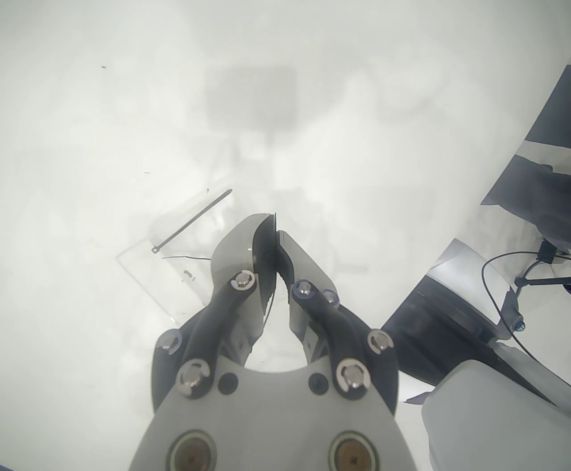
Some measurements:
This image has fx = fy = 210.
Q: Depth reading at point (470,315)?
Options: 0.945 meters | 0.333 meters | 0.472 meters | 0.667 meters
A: 0.667 meters
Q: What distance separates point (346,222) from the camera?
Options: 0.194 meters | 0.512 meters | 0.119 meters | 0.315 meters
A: 0.194 meters
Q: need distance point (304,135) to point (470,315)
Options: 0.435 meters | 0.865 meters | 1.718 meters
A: 0.865 meters
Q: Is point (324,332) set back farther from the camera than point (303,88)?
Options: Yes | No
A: No
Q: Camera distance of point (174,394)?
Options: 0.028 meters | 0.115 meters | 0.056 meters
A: 0.056 meters
